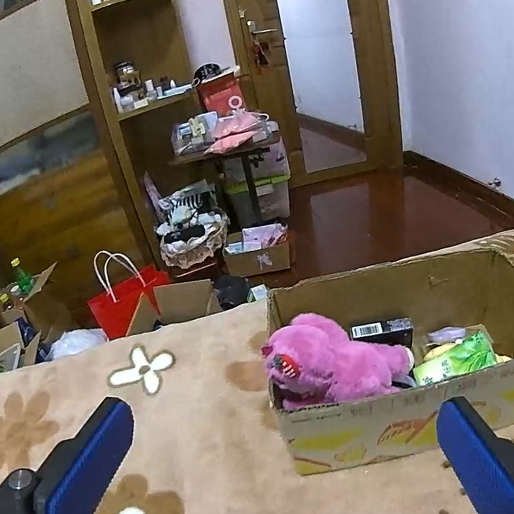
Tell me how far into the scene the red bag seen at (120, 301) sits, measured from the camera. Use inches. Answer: About 33.9 in.
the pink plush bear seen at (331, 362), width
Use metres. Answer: About 0.062 m.
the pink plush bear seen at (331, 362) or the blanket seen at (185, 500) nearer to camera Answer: The pink plush bear.
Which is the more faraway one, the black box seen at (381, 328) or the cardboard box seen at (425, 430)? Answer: The black box.
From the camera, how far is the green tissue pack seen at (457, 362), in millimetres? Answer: About 274 mm.
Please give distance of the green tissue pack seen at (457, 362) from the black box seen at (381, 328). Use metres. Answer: About 0.097 m.
